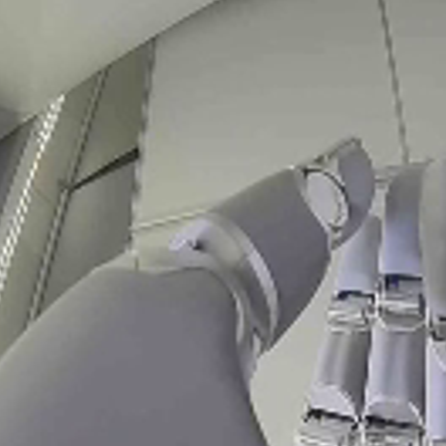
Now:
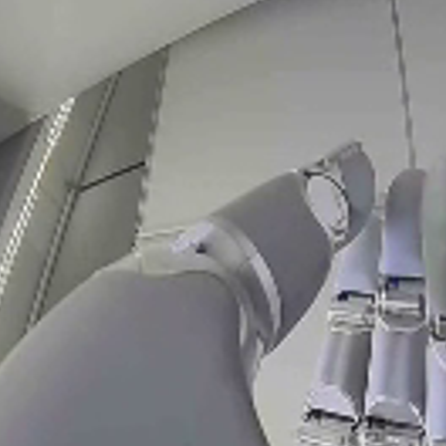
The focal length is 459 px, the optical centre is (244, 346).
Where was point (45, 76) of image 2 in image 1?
[33, 76]
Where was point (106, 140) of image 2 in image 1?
[97, 135]
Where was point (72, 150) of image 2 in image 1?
[64, 147]
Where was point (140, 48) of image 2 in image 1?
[127, 42]
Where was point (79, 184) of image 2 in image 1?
[72, 181]
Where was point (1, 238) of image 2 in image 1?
out of view
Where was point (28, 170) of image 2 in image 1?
[21, 170]
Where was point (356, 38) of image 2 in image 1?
[341, 18]
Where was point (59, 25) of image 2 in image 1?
[46, 24]
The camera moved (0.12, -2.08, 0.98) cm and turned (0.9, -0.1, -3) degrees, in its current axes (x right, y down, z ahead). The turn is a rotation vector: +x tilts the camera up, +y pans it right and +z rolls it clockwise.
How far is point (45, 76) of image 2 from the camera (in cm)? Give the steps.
Match in image 1: (33, 76)
Lens distortion: too large to triangulate
Depth by eye ~ 145.3 cm
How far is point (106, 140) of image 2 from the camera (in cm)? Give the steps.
Match in image 1: (97, 135)
Lens distortion: too large to triangulate
Depth by eye ~ 202.1 cm
